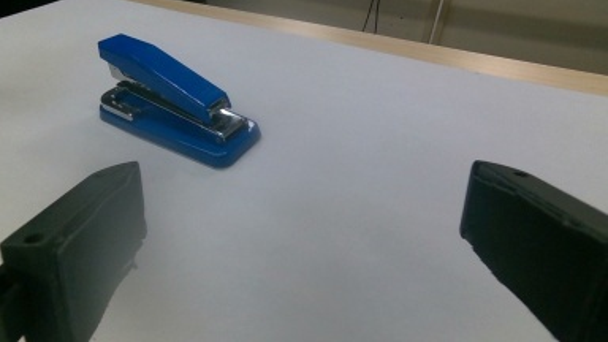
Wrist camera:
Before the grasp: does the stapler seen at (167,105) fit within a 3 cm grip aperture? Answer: nope
